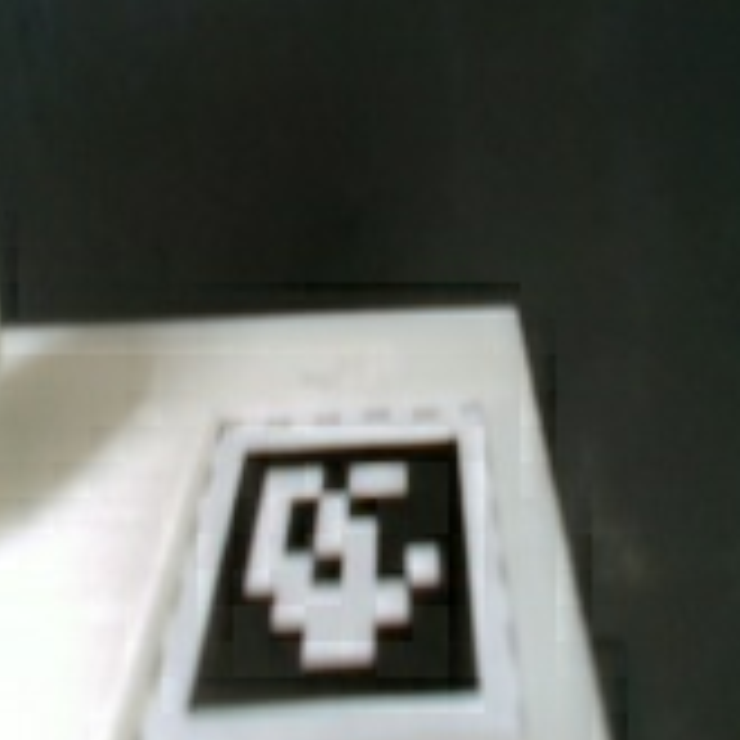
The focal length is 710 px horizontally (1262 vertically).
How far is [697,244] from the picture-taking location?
0.134m

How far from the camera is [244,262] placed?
0.450 ft

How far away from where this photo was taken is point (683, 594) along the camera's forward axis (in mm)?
151

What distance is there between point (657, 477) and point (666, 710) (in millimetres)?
34

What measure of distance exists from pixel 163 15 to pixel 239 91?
0.015 metres

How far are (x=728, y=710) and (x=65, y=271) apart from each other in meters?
0.149

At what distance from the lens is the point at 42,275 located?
5.46 inches

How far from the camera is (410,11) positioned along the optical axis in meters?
0.126

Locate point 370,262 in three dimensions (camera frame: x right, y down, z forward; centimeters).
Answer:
(0.0, -1.2, 13.6)

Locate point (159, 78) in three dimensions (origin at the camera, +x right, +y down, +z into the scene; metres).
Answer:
(-0.038, -0.030, 0.130)

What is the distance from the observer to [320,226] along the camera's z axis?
0.443 feet

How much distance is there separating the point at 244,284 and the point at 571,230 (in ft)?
0.208

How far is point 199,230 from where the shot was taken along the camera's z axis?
13.6 centimetres

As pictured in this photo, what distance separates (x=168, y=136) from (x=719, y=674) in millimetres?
132

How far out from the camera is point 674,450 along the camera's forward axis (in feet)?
0.470

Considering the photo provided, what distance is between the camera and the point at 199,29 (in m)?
0.128

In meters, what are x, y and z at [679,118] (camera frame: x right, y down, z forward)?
(0.058, -0.026, 0.128)
